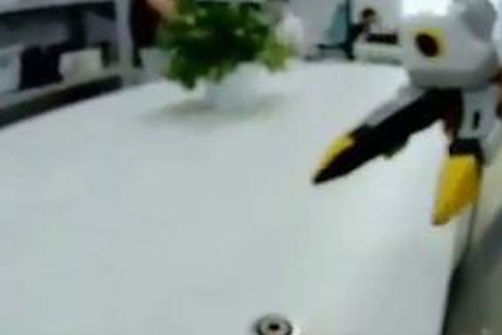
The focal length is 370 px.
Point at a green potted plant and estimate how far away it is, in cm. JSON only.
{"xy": [215, 44], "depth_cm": 86.5}
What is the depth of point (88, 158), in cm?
68.3
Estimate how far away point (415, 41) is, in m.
0.27
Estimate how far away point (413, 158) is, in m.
0.65
